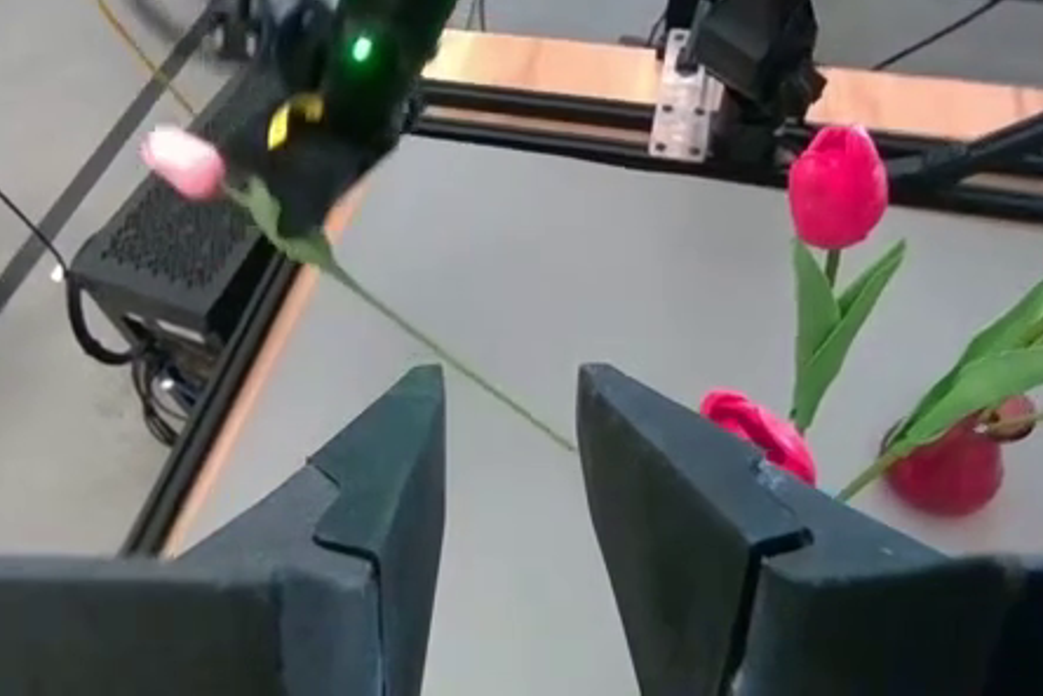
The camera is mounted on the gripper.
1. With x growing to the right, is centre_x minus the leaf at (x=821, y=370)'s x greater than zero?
no
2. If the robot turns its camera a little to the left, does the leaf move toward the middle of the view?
no
